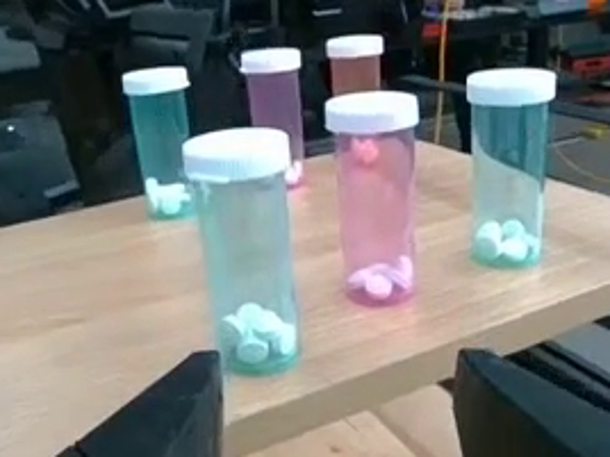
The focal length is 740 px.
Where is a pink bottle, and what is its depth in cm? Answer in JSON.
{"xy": [369, 117], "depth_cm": 21.0}
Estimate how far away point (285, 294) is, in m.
0.199
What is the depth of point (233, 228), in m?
0.186
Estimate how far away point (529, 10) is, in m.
2.624
